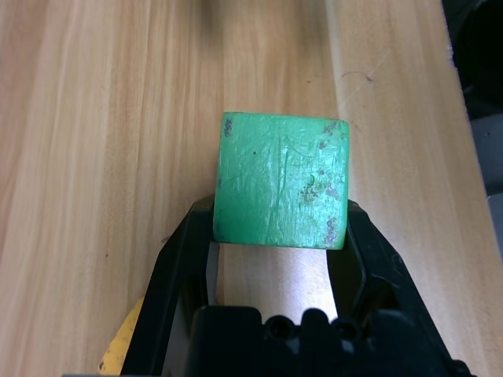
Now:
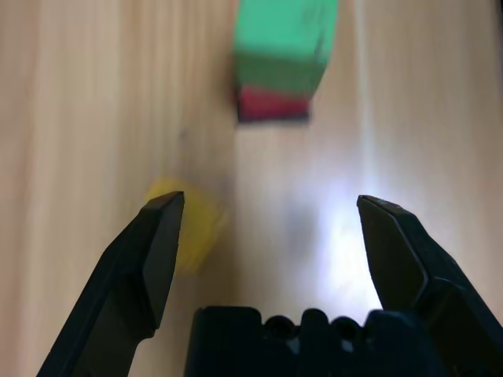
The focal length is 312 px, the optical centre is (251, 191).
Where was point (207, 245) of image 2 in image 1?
hidden
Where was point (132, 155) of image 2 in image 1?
[115, 260]
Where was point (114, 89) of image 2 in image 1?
[101, 188]
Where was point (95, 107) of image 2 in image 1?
[80, 208]
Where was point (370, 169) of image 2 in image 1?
hidden
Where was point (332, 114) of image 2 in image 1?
hidden
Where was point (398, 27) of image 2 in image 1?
[383, 132]
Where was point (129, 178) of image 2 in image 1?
[110, 285]
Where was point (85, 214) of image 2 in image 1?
[58, 326]
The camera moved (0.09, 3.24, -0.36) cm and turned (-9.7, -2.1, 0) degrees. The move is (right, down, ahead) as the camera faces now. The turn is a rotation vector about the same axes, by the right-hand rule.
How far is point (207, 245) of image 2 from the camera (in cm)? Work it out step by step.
In image 1: hidden, so can't triangulate
Depth by eye ≈ 19.0 cm
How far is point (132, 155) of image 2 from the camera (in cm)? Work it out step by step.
In image 1: (115, 260)
Lens distortion: small
With the camera's turn undone = (115, 260) rotated by (9.7, 2.1, 0) degrees = (131, 205)
Disparity in y = 205 − 155 = 50 px
Pixels from centre = 205 − 191 = 14 px
Depth = (focal length × move down − pixels from centre × move ahead) / disparity = (312 × 3.24 − 14 × (-0.36)) / 50 = (1010.88 − (-5.04)) / 50 = 1015.92 / 50 = 20.3 cm
